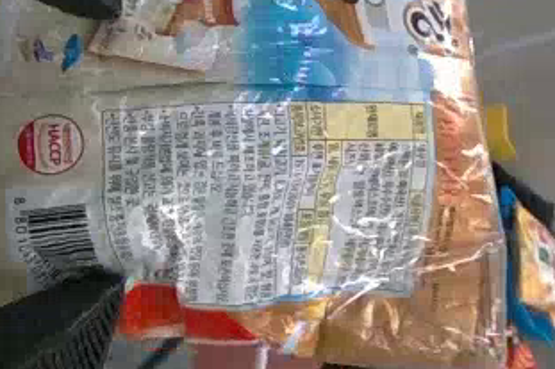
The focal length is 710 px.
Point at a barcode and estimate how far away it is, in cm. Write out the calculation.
Pixel: (57, 236)
Endpoints: (52, 206), (66, 267)
Size in the image = sqrt((66 - 52)**2 + (267 - 206)**2) = 63 px
Actual size ~ 1.4 cm
Depth = focal length * actual size / size in the image = 710 * 1.4 / 63 = 15.8 cm
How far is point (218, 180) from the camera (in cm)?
15.0
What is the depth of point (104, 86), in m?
0.150
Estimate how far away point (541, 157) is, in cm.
169.4
